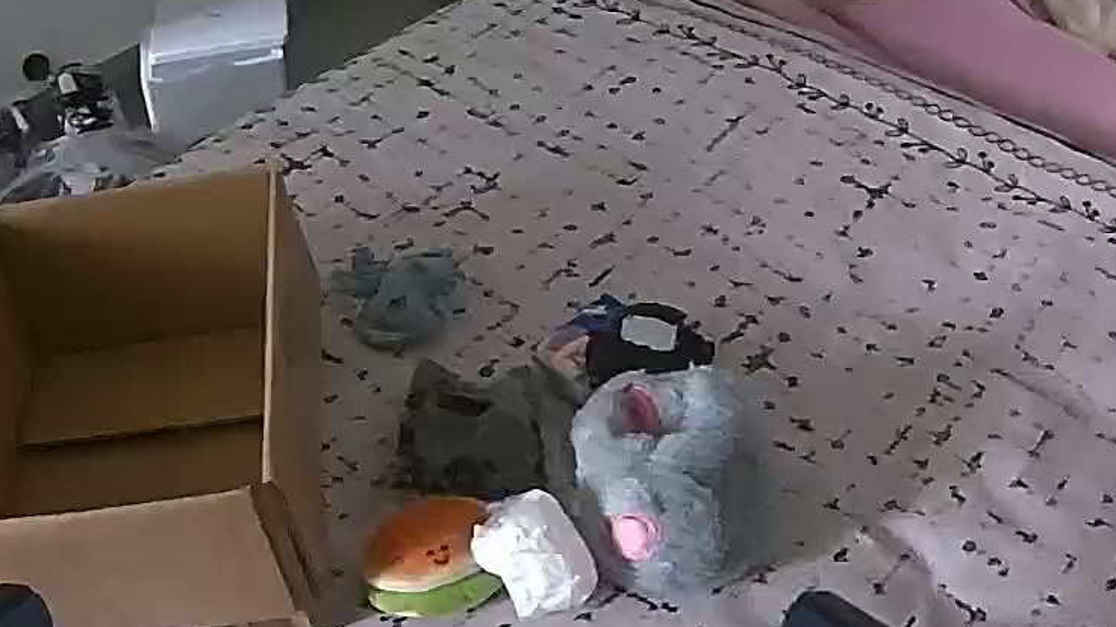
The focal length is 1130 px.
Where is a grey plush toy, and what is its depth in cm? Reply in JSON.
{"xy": [662, 458], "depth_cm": 39.9}
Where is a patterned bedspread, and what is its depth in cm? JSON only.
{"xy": [1057, 415], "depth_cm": 46.3}
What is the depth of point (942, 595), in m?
0.405
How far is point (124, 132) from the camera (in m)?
1.453
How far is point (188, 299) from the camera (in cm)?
56.6
